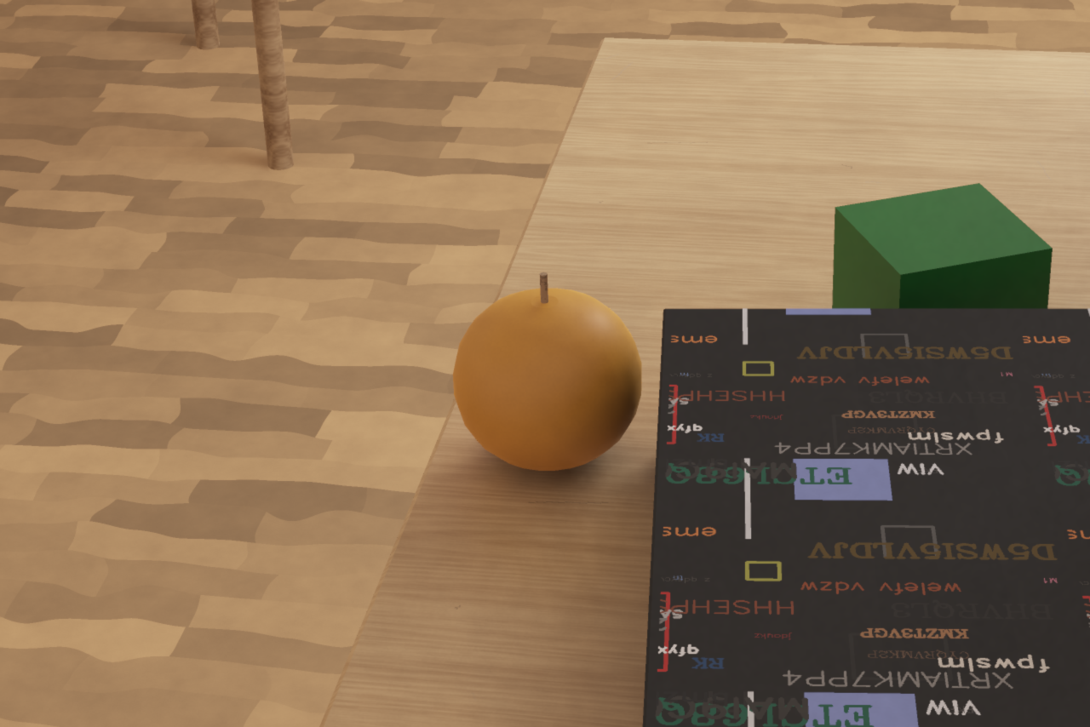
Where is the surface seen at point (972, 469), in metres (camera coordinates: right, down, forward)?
(0.122, 0.030, 0.664)

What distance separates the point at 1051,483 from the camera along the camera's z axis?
2.153 feet

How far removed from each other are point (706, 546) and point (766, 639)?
4.5 centimetres

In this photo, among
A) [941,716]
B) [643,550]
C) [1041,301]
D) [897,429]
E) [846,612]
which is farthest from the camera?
[1041,301]

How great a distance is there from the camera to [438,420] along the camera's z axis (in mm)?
2030

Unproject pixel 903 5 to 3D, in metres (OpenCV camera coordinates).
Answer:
(0.442, -0.441, 2.864)

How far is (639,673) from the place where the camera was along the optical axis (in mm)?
675

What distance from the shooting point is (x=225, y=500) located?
192.9cm

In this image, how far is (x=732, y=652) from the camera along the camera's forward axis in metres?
0.593

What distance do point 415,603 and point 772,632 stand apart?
148 mm

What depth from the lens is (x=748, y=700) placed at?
1.888 ft

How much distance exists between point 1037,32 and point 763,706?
231.0 cm

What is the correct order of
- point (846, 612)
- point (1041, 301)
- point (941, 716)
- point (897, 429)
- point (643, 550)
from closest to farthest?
point (941, 716), point (846, 612), point (897, 429), point (643, 550), point (1041, 301)

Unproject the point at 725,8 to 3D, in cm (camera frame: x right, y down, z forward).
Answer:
(22.2, -43.8, 287.5)

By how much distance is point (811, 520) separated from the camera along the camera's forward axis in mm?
644

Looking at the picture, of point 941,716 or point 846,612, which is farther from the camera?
point 846,612

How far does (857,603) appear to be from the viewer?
0.610m

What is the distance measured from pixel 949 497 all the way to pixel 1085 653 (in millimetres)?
78

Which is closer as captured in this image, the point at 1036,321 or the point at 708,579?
the point at 708,579

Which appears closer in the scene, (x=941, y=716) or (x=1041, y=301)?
(x=941, y=716)

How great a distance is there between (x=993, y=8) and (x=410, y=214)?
2.843 feet

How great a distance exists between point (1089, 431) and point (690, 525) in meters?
0.127

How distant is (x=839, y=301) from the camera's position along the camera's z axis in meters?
0.826
